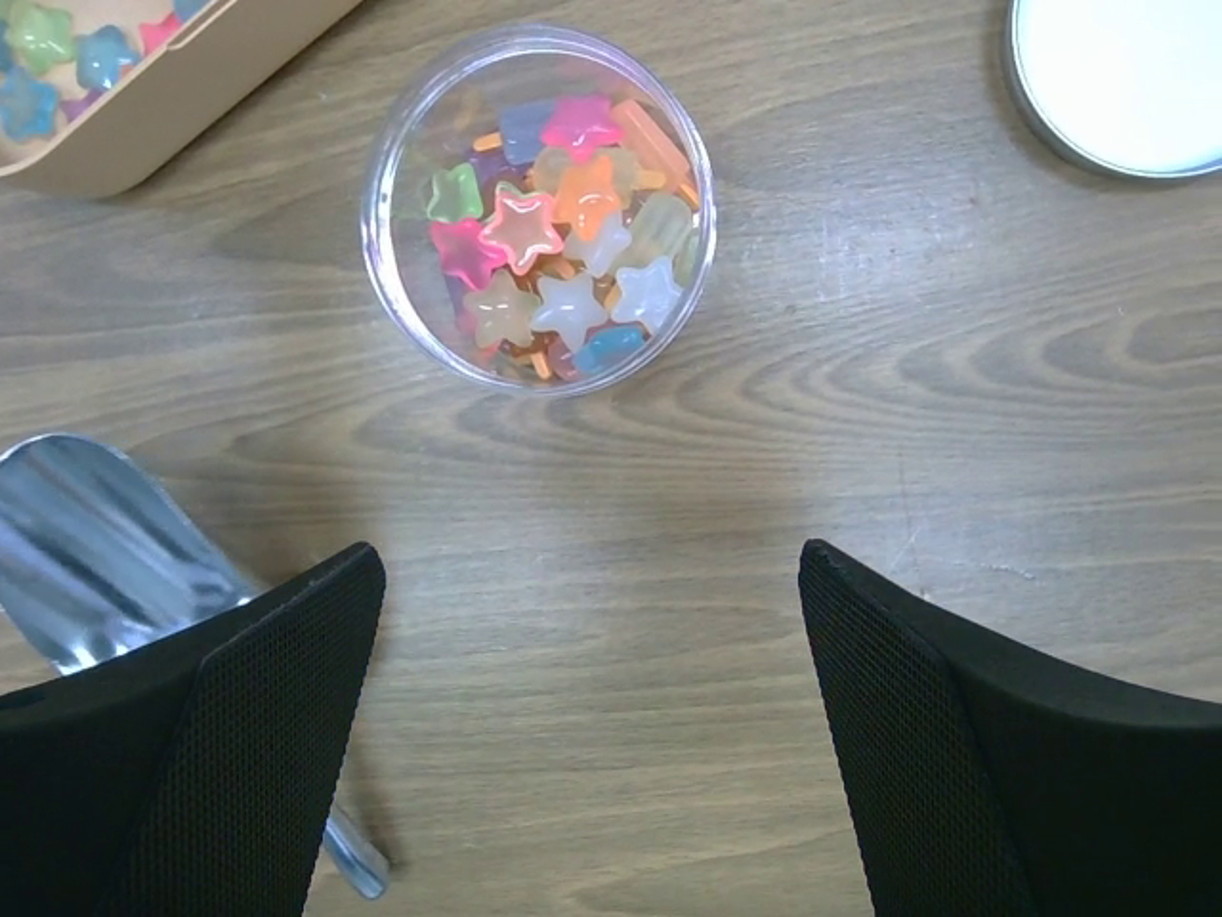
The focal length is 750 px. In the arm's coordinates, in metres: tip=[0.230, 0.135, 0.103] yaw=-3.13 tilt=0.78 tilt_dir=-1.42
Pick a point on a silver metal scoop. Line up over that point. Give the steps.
Silver metal scoop: at (107, 572)
Spot straight below the gripper: (635, 495)
Error right in the picture ≈ -0.158 m
Error up in the picture ≈ -0.020 m
Picture right, in the arm's axes = (cos(yaw), sin(yaw)) = (cos(-3.13), sin(-3.13)) = (-1.000, -0.012)
Picture up, in the arm's axes = (-sin(yaw), cos(yaw)) = (0.012, -1.000)
Move = error right * picture right + error up * picture up = -0.158 * (-1.000, -0.012) + (-0.020) * (0.012, -1.000) = (0.158, 0.022) m
Goal = tip + move = (0.230, 0.135) + (0.158, 0.022) = (0.388, 0.157) m
Distance to move = sqrt(0.158^2 + 0.022^2) = 0.160 m
Lined up to begin with (within 0.02 m)? 0.160 >= 0.02, so no
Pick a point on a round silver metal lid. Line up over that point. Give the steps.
Round silver metal lid: at (1114, 77)
Spot straight below the gripper: (635, 495)
Error right in the picture ≈ 0.133 m
Error up in the picture ≈ 0.119 m
Picture right, in the arm's axes = (cos(yaw), sin(yaw)) = (cos(-3.13), sin(-3.13)) = (-1.000, -0.012)
Picture up, in the arm's axes = (-sin(yaw), cos(yaw)) = (0.012, -1.000)
Move = error right * picture right + error up * picture up = 0.133 * (-1.000, -0.012) + 0.119 * (0.012, -1.000) = (-0.132, -0.121) m
Goal = tip + move = (0.230, 0.135) + (-0.132, -0.121) = (0.098, 0.014) m
Distance to move = sqrt((-0.132)^2 + (-0.121)^2) = 0.179 m
Lined up to begin with (within 0.02 m)? 0.179 >= 0.02, so no
